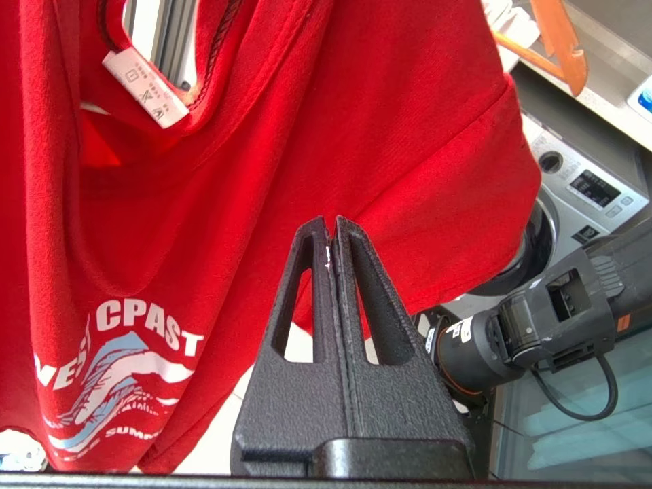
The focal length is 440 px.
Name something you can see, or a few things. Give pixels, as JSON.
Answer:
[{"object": "washing machine", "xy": [588, 183]}, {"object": "red cloth", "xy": [127, 204]}, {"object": "white neck tag", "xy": [145, 88]}]

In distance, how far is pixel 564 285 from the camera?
45.4 centimetres

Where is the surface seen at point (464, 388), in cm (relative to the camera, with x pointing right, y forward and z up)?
(17.4, 57.0, -18.2)

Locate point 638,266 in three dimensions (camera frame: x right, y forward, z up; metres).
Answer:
(0.273, 0.409, -0.020)

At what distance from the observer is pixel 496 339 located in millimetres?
525

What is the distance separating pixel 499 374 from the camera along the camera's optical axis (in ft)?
1.738

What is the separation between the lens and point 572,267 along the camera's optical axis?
17.46 inches

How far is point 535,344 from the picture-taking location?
0.480 metres

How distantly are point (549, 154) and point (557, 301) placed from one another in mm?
643

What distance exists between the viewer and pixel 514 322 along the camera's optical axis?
1.647ft

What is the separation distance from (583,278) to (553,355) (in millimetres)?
101

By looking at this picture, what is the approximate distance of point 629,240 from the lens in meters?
0.418

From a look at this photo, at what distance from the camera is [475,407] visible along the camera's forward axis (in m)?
0.577
